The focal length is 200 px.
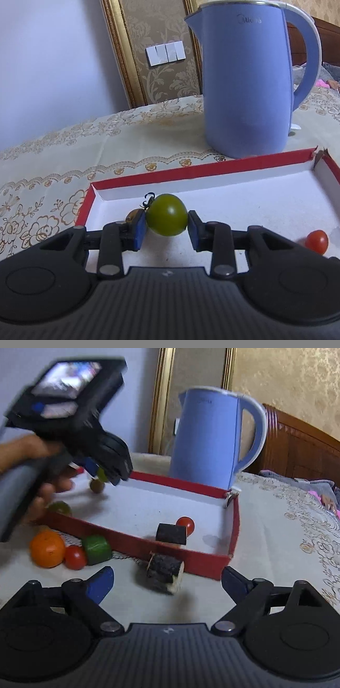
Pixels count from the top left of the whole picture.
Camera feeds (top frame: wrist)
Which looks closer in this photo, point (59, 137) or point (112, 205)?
point (112, 205)

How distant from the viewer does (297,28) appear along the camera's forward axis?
0.18m

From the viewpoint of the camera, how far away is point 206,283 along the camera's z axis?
0.06 metres

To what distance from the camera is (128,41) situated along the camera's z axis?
2.192ft

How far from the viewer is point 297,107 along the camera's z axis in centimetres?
25.8

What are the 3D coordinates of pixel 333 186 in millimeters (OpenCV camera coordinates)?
(209, 22, 183)

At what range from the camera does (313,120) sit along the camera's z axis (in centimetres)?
32.3

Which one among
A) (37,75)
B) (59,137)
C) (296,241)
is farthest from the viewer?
(37,75)

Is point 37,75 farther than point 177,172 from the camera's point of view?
Yes

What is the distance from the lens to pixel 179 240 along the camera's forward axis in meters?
0.20

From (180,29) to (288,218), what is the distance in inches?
34.15

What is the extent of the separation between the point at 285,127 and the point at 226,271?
279 millimetres

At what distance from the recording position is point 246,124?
251mm

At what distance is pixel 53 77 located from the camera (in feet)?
2.37

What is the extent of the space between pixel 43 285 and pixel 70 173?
1.063ft

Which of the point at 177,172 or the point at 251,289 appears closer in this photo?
the point at 251,289

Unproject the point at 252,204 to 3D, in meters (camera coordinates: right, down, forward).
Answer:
(0.096, 0.041, 0.211)

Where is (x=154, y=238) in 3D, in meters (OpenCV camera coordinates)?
(-0.017, 0.075, 0.203)

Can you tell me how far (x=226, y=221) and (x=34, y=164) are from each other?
446 millimetres

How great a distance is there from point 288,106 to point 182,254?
0.26 metres

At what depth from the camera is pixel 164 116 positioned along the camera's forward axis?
17.18 inches

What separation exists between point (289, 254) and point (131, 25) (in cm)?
88.9

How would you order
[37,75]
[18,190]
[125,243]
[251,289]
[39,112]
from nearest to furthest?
[251,289], [125,243], [18,190], [37,75], [39,112]
